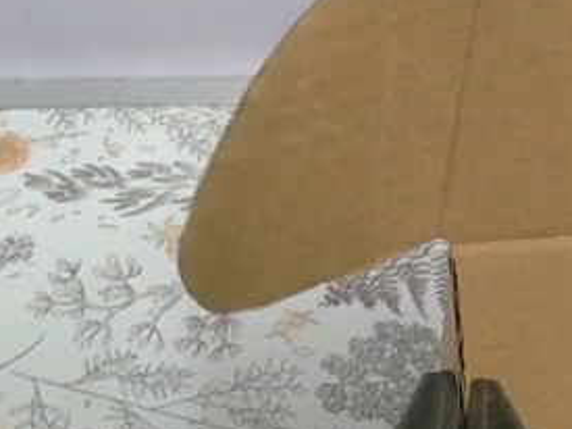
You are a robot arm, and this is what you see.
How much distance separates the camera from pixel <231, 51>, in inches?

22.0 inches.

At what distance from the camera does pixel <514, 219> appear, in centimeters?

15.6 centimeters.

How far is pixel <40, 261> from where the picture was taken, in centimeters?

46.3 centimeters.

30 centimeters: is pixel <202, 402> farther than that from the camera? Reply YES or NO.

YES.

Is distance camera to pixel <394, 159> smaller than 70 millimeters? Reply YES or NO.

NO.

